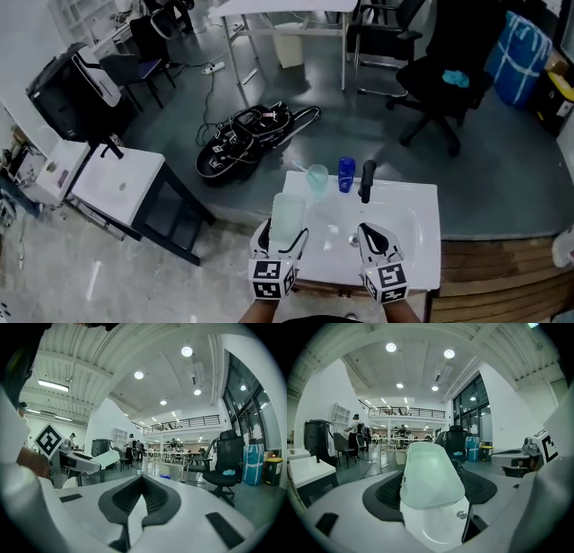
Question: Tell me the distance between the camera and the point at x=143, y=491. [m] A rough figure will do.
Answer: 0.1 m.

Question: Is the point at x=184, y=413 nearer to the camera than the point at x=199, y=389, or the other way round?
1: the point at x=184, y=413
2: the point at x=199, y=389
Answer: 2: the point at x=199, y=389

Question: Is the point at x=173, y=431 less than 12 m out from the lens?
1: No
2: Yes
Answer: 2: Yes

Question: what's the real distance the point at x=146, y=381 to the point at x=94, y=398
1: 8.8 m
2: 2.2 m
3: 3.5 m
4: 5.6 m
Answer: 3: 3.5 m

